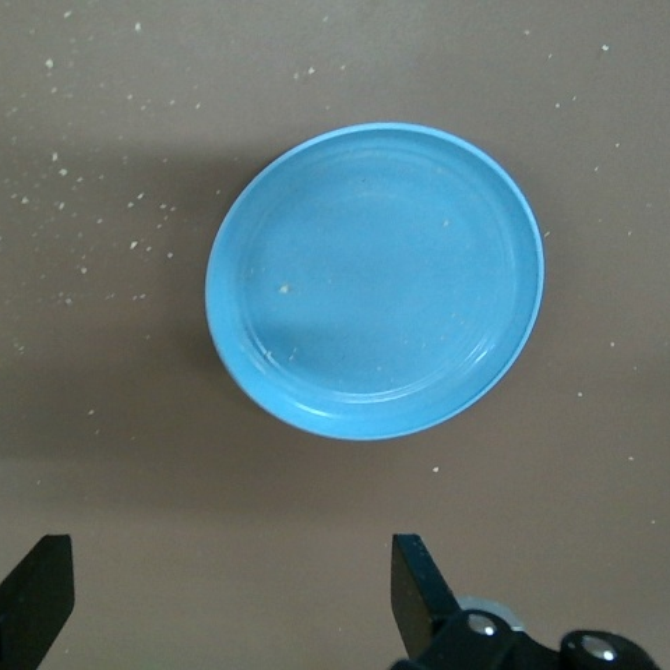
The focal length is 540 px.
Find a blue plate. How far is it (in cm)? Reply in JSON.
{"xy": [376, 279], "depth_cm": 33.4}
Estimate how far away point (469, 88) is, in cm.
29.3
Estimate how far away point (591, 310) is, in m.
0.350
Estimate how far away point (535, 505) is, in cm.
42.1
